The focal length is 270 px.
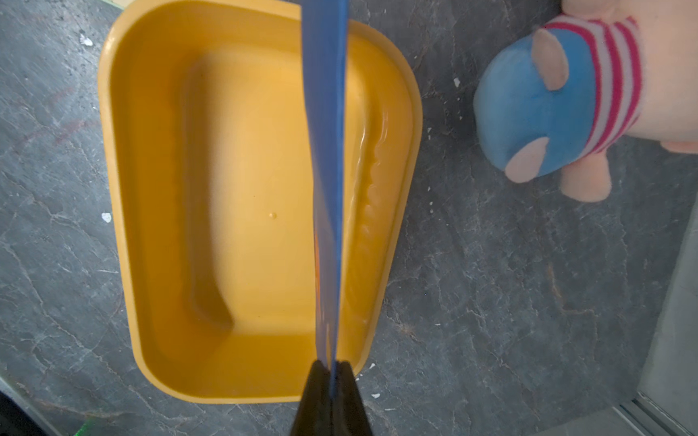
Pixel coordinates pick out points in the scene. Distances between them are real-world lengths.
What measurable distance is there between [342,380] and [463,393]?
35.2 centimetres

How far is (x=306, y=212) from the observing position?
224 millimetres

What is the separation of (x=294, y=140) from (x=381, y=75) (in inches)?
3.04

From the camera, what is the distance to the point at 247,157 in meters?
0.201

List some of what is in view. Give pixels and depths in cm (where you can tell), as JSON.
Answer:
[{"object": "mustard storage box", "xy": [256, 194], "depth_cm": 21.1}, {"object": "navy sealed envelope", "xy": [325, 143]}]

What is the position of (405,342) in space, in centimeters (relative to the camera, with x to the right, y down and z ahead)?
(6.1, 12.9, 30.4)

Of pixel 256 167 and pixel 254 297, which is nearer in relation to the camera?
pixel 256 167

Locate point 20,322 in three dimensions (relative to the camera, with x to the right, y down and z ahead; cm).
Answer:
(-27.8, 8.3, 21.3)

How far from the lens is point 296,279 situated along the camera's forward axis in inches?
9.59

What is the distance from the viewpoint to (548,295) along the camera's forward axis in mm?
321

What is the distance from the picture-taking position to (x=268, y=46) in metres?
0.171

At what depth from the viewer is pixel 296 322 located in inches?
10.15

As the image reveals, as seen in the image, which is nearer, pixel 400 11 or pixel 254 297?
pixel 400 11

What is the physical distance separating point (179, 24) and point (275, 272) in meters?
0.173

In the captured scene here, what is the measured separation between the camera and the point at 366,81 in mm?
189

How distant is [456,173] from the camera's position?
0.793 ft

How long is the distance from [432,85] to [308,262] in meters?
0.168

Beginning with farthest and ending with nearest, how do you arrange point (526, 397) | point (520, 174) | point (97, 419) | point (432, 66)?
point (526, 397) > point (97, 419) > point (432, 66) > point (520, 174)
